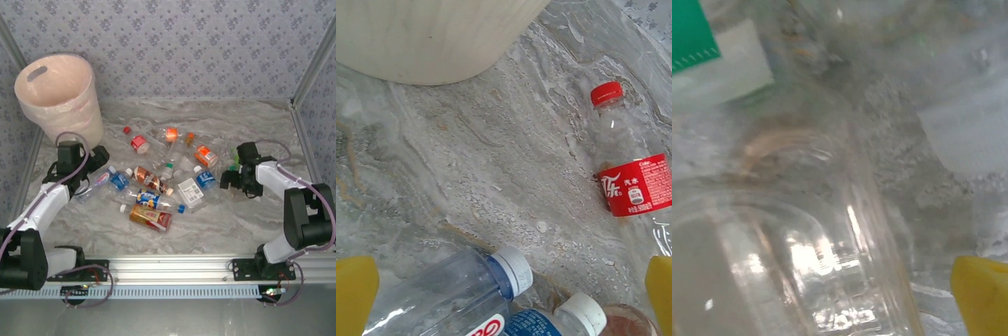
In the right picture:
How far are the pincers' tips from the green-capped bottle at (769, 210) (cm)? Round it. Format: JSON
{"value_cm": 3}
